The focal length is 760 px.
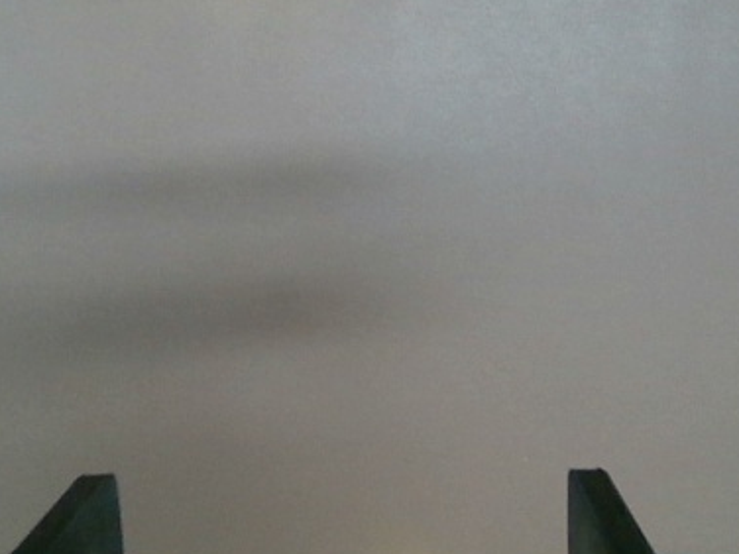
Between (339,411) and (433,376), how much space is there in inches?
2.97

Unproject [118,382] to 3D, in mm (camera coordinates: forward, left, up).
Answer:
(580, 186, -77)

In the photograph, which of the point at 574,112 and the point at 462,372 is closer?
the point at 574,112

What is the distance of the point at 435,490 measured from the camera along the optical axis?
0.594 m

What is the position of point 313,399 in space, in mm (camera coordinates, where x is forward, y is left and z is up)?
(580, 41, -91)

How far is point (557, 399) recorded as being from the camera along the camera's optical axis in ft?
1.888

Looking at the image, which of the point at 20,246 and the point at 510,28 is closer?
the point at 510,28

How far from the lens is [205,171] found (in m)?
0.543

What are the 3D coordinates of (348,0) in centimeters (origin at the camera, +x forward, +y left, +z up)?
(51.4, 1.4, 19.1)

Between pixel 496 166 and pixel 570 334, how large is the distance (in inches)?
5.43

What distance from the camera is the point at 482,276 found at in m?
0.556

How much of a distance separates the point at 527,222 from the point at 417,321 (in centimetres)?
10.8

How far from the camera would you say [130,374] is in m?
0.578

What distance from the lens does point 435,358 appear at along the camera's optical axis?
570 millimetres

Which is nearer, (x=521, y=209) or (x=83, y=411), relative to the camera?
(x=521, y=209)

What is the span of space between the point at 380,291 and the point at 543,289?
0.392 feet

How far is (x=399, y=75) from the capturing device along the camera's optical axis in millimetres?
524

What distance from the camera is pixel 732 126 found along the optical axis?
52.6 cm

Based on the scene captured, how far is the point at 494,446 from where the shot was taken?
1.919ft

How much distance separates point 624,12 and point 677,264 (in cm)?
18.6

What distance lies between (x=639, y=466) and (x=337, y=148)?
1.090 feet
